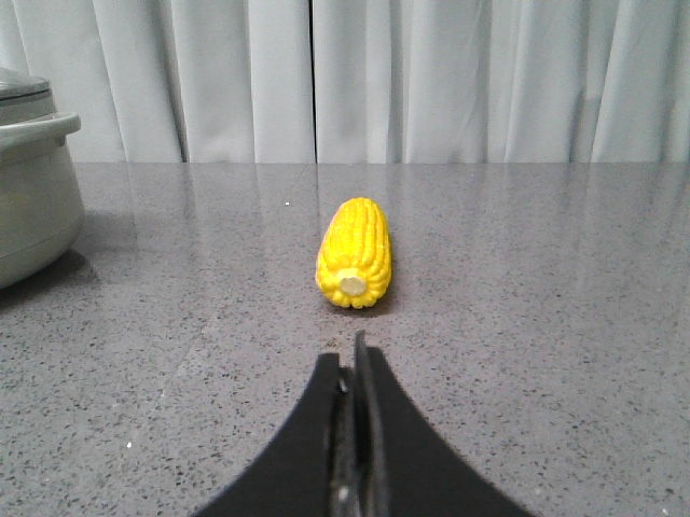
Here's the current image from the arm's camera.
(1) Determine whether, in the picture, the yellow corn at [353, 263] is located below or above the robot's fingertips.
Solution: above
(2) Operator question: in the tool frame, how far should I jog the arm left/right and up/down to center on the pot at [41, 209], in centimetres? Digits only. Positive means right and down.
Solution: -22.2, 4.0
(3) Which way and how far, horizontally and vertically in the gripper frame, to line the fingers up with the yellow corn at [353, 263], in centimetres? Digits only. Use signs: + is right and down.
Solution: 0.3, 5.9
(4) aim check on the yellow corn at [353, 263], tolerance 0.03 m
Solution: no
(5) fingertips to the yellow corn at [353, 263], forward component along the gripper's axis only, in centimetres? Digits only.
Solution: 21.8
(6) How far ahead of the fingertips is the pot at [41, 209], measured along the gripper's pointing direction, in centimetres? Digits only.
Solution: 27.2
